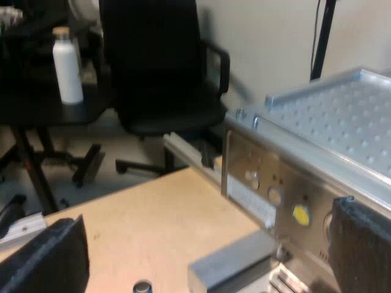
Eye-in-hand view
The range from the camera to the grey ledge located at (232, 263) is 550 mm.
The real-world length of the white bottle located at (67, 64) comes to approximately 258 mm.
